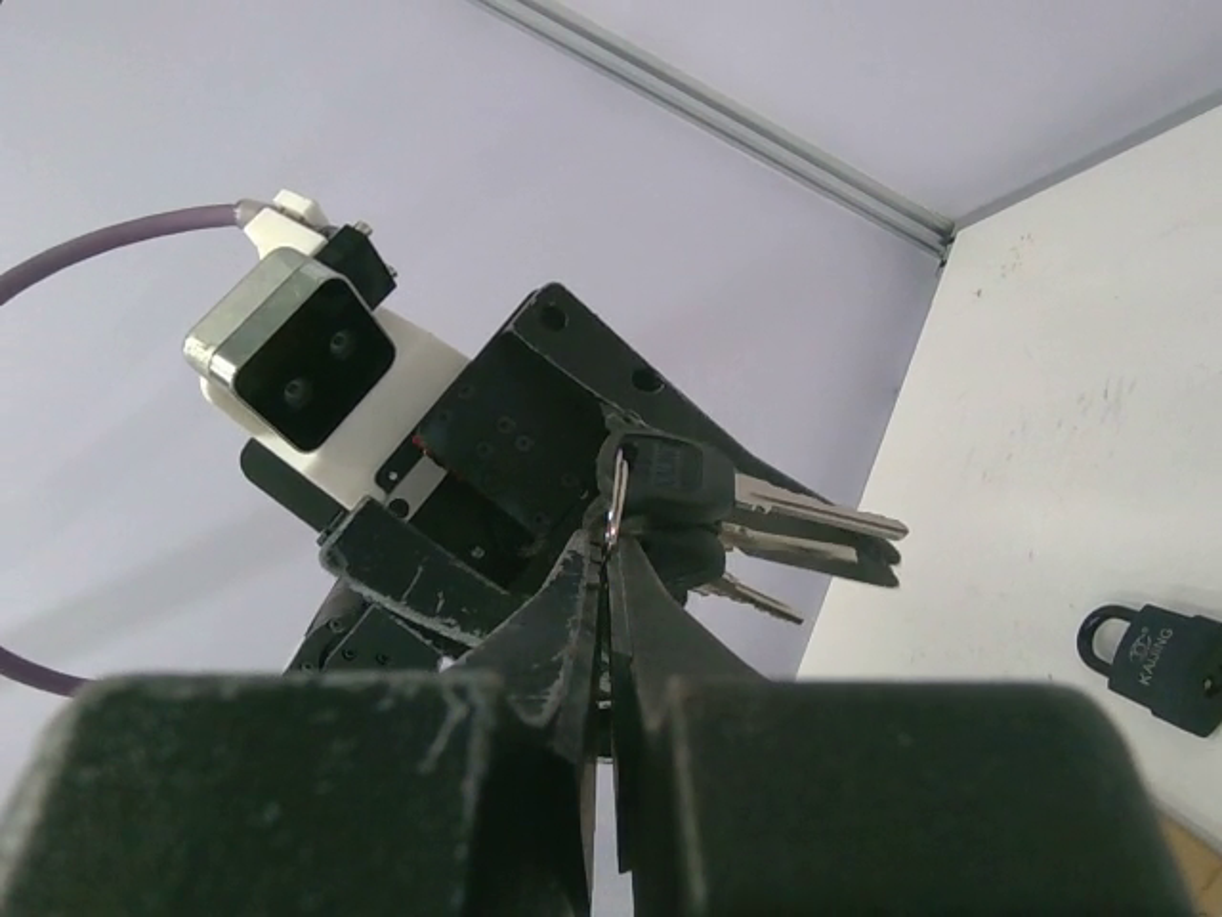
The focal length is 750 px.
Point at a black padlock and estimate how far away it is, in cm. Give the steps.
Pixel: (1165, 667)
Edge pixels: (1143, 704), (1164, 610)
Apparent size = sqrt((1164 - 1143)**2 + (704 - 610)**2) = 96 px
Physical size ~ 5.0 cm
Distance = focal length * physical size / apparent size = 750 * 5.0 / 96 = 39.1 cm
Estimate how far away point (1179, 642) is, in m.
0.376
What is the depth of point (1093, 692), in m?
0.435
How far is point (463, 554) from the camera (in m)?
0.216
